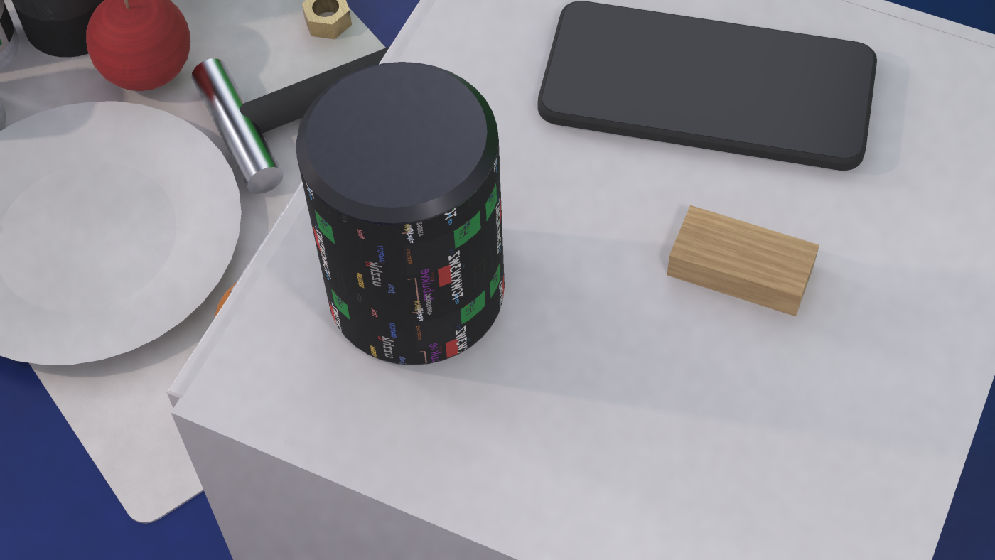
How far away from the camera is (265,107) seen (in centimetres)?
113.0

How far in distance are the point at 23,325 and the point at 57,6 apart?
0.244 m

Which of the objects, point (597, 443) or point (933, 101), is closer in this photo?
point (597, 443)

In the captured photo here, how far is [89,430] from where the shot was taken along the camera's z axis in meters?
1.023

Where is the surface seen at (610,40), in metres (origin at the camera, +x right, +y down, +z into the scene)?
(0.052, -0.110, 0.733)

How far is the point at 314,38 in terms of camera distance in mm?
1195

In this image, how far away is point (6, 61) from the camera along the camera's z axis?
1187 millimetres

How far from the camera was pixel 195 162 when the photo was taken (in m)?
1.121

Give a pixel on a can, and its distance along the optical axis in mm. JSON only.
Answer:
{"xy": [406, 210], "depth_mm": 562}

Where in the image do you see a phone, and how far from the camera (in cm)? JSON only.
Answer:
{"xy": [710, 84], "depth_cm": 71.8}

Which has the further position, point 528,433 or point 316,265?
point 316,265

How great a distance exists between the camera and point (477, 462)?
629 millimetres

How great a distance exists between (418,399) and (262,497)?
88mm

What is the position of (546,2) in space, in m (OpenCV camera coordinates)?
(0.023, -0.132, 0.758)

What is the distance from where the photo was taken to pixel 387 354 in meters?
0.645

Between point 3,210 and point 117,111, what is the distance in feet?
0.353

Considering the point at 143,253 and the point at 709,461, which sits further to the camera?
the point at 143,253

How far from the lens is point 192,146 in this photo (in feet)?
3.696

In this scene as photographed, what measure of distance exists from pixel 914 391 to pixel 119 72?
68.3 cm
